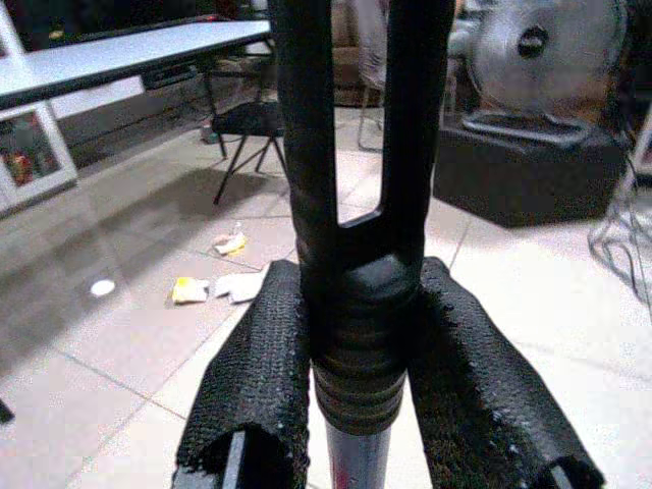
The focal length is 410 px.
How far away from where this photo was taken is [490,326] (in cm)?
7.0

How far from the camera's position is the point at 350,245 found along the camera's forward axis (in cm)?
7.2

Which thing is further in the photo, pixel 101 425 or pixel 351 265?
pixel 101 425

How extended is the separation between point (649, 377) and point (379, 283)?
3.838 ft

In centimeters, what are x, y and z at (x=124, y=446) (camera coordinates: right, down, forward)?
(-43.8, 45.1, 89.0)

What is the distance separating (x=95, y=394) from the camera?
1.002 meters

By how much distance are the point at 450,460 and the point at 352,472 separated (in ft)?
0.202

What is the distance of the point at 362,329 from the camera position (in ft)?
0.251

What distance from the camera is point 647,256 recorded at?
1.262m

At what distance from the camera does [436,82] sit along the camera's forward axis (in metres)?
0.064

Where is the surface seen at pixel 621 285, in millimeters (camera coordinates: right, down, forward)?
(854, 133, 1179)

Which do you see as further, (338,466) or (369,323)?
(338,466)

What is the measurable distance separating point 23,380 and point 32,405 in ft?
0.332

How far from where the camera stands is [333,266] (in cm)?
7.2

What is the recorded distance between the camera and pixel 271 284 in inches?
3.15

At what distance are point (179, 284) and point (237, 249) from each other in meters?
0.249

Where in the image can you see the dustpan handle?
(351, 203)

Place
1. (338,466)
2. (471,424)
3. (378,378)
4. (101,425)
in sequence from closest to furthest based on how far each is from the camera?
1. (471,424)
2. (378,378)
3. (338,466)
4. (101,425)
